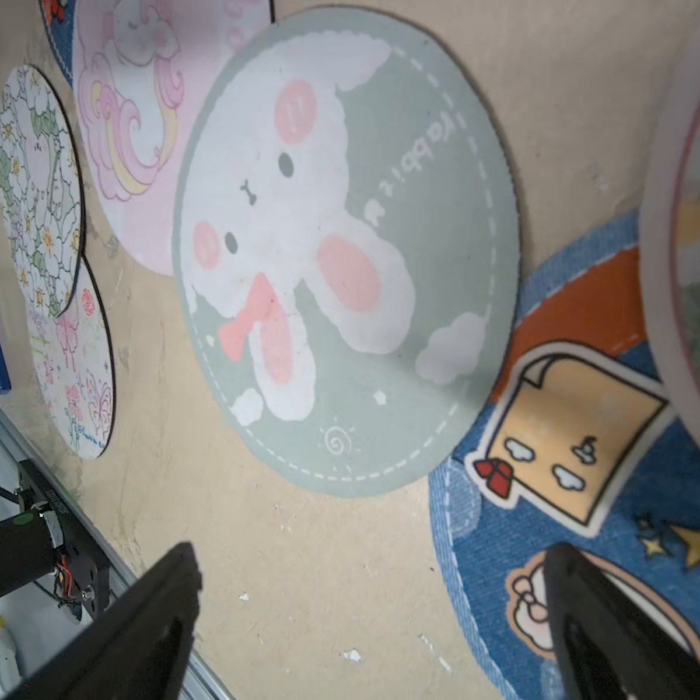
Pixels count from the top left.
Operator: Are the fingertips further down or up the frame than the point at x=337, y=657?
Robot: The fingertips are further up in the frame.
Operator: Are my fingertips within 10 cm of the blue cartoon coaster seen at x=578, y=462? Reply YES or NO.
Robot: YES
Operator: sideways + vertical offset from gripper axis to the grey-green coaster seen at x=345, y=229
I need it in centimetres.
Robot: It's 1.1 cm left and 5.8 cm up.
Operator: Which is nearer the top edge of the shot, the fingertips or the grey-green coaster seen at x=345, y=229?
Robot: The grey-green coaster seen at x=345, y=229 is nearer the top of the shot than the fingertips.
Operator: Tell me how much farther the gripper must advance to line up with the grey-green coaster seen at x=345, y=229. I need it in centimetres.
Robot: The grey-green coaster seen at x=345, y=229 is 9.2 cm ahead.
